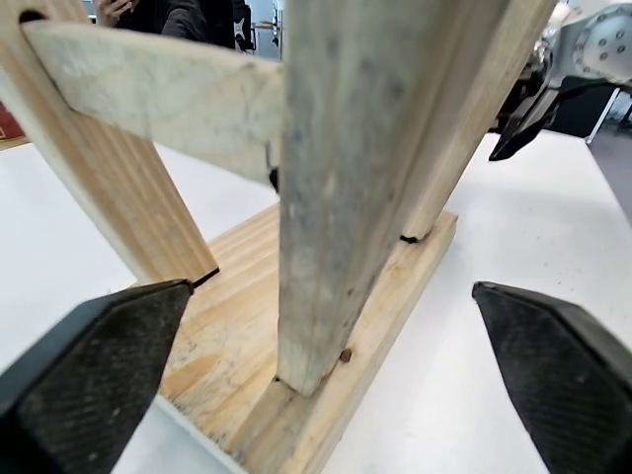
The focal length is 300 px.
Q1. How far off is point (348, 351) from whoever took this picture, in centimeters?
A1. 14.5 cm

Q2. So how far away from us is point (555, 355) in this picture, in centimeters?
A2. 6.4 cm

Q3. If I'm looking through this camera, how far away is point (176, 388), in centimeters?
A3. 12.3 cm

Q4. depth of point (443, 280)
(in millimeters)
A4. 234 mm

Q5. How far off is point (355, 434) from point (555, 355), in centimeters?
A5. 10.6 cm

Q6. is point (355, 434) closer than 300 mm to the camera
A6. Yes

